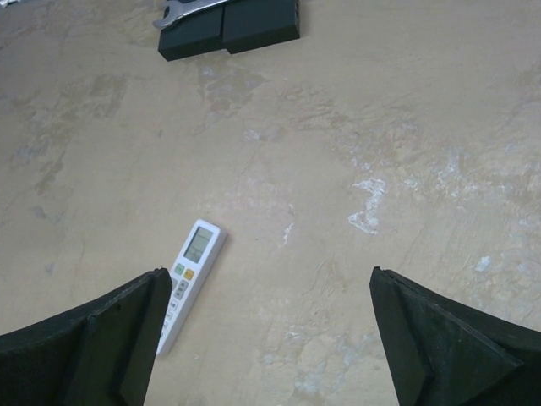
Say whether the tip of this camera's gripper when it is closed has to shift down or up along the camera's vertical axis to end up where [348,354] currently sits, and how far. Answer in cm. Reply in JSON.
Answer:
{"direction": "down", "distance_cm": 11.3}

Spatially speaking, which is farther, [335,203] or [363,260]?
[335,203]

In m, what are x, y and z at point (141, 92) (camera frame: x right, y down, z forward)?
(-0.190, -0.162, 0.543)

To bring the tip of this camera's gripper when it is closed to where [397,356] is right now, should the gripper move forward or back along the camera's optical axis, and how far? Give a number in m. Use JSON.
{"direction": "back", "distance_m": 0.030}

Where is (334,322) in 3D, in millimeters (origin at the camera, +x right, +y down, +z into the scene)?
(61, 115, 351)

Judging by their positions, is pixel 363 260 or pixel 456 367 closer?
pixel 456 367

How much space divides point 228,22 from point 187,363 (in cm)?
42.9

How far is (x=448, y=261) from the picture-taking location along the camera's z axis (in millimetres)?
335

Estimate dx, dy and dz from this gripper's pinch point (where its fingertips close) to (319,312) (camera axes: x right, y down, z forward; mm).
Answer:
(49, 79, 210)

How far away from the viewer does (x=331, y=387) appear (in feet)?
1.09

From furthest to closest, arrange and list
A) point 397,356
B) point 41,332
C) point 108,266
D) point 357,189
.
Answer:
point 108,266 → point 357,189 → point 397,356 → point 41,332

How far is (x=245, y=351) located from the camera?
371 mm

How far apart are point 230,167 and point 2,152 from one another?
0.43 m

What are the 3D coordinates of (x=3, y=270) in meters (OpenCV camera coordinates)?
(-0.380, 0.096, 0.520)

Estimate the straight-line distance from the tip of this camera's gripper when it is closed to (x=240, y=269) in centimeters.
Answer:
25.9

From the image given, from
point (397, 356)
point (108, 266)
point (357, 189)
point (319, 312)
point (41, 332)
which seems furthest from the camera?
point (108, 266)

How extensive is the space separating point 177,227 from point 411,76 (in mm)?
321

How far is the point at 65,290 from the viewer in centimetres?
47.2

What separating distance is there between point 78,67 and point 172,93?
0.21m

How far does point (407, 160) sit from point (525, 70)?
0.15 metres

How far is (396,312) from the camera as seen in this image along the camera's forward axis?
0.12 meters

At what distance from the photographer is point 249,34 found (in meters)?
0.48

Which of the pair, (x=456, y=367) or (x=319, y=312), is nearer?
(x=456, y=367)

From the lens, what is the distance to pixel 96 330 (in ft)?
0.28

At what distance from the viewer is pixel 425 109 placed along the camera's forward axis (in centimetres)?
39.0

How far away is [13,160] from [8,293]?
8.63 inches

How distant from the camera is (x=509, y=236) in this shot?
0.33 m
